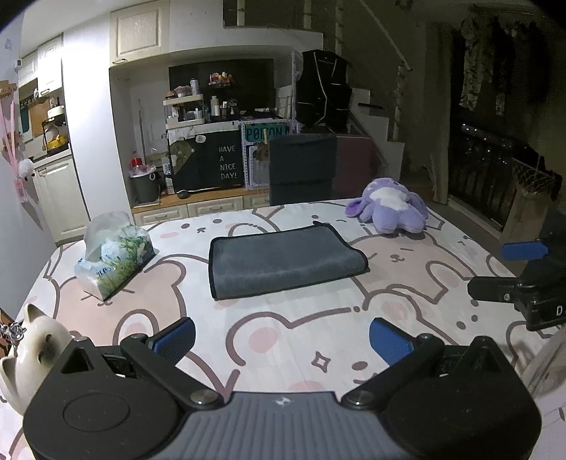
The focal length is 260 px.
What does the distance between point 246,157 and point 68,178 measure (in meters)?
1.589

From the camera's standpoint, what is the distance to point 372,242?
1.958 feet

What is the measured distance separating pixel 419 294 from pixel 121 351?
0.489m

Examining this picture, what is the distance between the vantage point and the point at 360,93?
6.156 ft

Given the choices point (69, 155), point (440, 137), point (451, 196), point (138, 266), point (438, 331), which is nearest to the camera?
point (438, 331)

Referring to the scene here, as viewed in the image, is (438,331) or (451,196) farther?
(451,196)

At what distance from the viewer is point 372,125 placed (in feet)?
6.847

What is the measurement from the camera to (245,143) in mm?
1971

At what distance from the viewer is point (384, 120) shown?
6.829ft

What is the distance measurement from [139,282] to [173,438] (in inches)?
20.20

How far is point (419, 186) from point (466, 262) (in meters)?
2.506

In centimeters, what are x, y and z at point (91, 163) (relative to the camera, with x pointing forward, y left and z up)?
(163.0, 155.2, 77.5)

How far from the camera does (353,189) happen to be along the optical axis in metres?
2.150

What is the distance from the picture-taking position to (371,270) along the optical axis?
51.4 centimetres

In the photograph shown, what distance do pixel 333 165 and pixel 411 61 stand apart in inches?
81.32

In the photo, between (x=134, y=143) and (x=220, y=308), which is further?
(x=134, y=143)

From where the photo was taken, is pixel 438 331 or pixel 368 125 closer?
pixel 438 331

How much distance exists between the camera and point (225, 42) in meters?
1.413

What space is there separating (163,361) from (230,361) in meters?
0.295

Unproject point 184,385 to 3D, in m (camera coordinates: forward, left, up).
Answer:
(0.065, 0.028, -0.036)

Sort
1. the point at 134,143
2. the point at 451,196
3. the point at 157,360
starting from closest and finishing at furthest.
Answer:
the point at 157,360, the point at 134,143, the point at 451,196

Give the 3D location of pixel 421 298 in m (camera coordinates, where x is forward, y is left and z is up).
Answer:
(0.442, -0.259, -0.074)

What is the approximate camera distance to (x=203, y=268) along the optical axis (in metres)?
0.521
